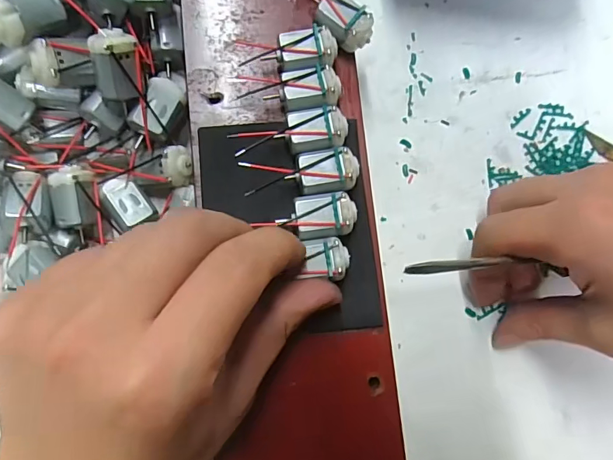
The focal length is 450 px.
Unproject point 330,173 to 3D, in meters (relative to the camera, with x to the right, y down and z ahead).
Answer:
(0.011, -0.025, 0.199)

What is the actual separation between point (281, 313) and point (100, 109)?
12.3 centimetres

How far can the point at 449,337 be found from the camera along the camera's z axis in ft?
0.770

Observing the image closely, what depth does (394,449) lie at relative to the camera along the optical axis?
0.201 m

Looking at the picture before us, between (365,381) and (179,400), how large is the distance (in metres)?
0.103

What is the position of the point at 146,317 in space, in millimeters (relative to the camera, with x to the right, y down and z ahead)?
(-46, 25, 130)

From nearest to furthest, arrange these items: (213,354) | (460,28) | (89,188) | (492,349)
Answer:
1. (213,354)
2. (89,188)
3. (492,349)
4. (460,28)

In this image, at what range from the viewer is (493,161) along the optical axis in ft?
0.823

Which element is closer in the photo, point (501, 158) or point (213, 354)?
point (213, 354)

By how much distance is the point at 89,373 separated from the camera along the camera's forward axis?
12.1 cm

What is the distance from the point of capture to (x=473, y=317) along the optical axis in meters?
0.238

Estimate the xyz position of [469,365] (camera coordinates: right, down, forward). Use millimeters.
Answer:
(84, 70, 232)

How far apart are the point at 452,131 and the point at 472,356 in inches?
4.80

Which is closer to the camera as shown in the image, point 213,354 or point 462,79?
point 213,354

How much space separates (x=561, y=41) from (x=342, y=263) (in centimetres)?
19.7

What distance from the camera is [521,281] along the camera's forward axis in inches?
8.78

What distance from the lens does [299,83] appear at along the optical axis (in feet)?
0.672

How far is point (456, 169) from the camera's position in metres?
0.248

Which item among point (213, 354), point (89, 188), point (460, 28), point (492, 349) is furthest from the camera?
point (460, 28)

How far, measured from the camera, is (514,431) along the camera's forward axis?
0.230m

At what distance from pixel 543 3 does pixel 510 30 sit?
27 millimetres

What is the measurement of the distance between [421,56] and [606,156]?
11.9 cm
